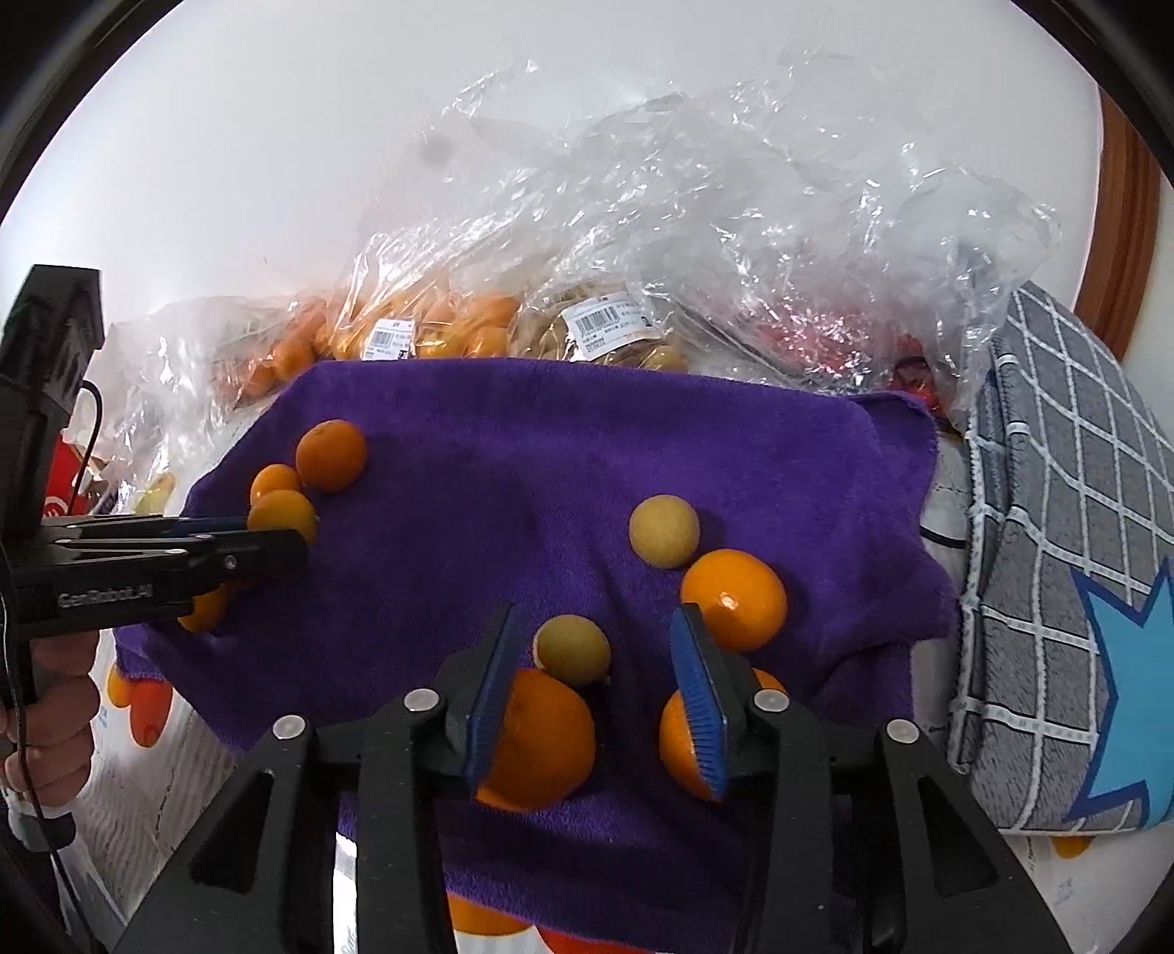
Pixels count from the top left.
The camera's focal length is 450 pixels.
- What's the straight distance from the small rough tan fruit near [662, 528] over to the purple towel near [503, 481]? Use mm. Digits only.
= 84
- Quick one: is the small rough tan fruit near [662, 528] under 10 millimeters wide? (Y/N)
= N
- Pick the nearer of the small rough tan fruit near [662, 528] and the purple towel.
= small rough tan fruit
